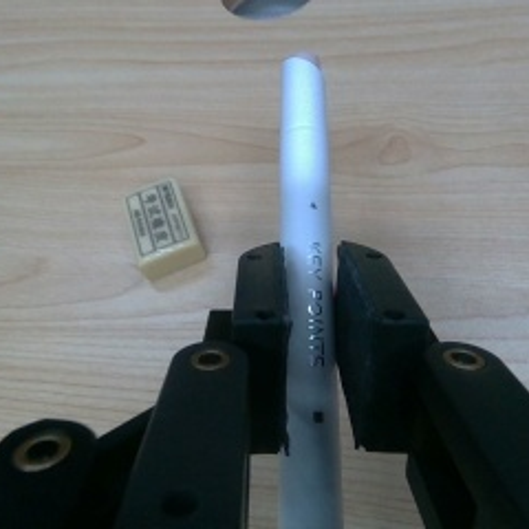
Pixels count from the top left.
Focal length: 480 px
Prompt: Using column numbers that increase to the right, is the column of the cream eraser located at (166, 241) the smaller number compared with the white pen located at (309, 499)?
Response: Yes.

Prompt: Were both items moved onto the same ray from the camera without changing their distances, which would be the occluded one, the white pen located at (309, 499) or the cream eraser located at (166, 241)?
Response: The cream eraser.

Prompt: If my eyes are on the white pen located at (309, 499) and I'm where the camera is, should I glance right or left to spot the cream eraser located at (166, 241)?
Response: Left.

